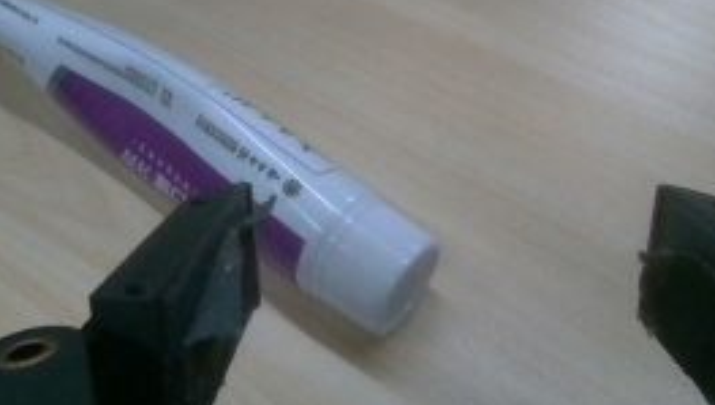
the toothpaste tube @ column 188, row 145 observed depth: 16.0 cm.
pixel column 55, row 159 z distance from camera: 19.5 cm.
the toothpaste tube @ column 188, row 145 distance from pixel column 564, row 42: 13.9 cm.
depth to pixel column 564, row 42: 21.2 cm.
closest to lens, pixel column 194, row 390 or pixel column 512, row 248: Pixel column 194, row 390.
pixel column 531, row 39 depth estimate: 21.4 cm.
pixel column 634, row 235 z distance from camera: 16.4 cm.
